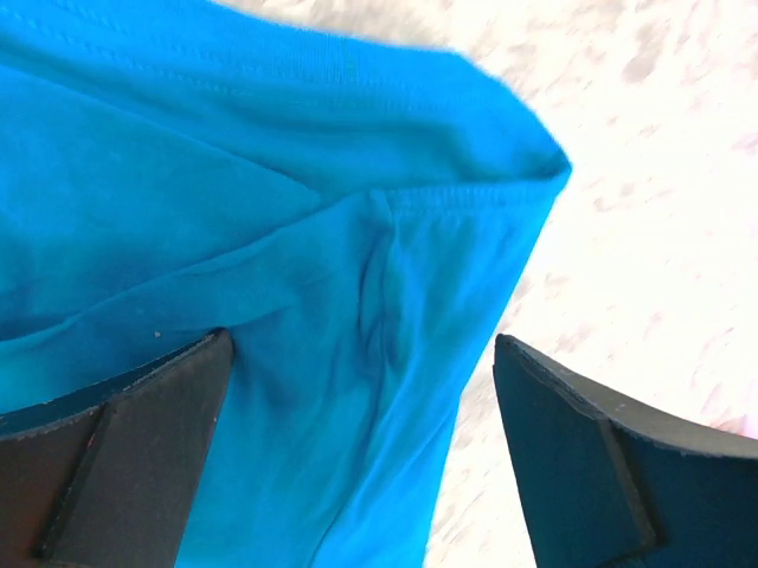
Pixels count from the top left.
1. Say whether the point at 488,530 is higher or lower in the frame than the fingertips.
Lower.
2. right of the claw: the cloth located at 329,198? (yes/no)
No.
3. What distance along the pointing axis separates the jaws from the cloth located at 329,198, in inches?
1.6 in.
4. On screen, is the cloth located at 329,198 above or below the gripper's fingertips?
Above.
